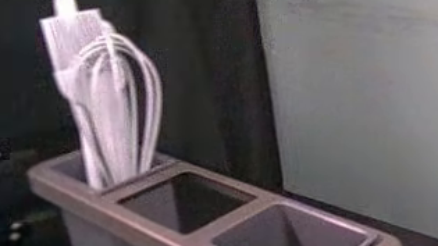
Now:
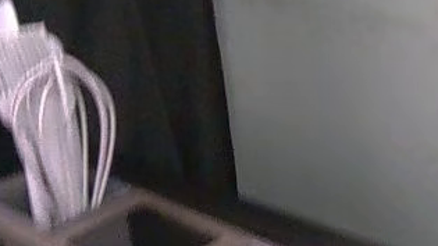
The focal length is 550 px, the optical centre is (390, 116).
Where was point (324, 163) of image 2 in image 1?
[366, 164]
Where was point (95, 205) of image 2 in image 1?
[142, 172]
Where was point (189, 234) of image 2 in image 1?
[227, 198]
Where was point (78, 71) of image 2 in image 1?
[128, 50]
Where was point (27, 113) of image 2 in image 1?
[82, 87]
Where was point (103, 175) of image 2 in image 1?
[150, 145]
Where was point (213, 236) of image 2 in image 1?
[249, 199]
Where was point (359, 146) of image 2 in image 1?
[400, 146]
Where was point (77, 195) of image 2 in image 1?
[127, 164]
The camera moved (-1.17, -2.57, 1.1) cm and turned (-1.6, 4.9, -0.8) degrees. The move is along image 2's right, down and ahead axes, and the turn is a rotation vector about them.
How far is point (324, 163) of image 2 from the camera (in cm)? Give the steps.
In image 1: (366, 164)
Lens distortion: small
Corrected for the turn = (366, 164) rotated by (1.6, -4.9, 0.8) degrees = (318, 148)
Shift in y = 148 - 163 = -15 px
Pixels from centre = 148 - 116 = 32 px
Depth = (focal length * move down - pixels from centre * move ahead) / shift = (550 * (-2.57) - 32 * 1.1) / (-15) = (-1413.5 - 35.2) / (-15) = -1448.7 / (-15) = 96.6 cm
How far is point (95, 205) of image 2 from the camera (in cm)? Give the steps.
In image 1: (142, 172)
Lens distortion: small
Corrected for the turn = (142, 172) rotated by (1.6, -4.9, 0.8) degrees = (83, 155)
Shift in y = 155 - 205 = -50 px
Pixels from centre = 155 - 116 = 39 px
Depth = (focal length * move down - pixels from centre * move ahead) / shift = (550 * (-2.57) - 39 * 1.1) / (-50) = (-1413.5 - 42.9) / (-50) = -1456.4 / (-50) = 29.1 cm
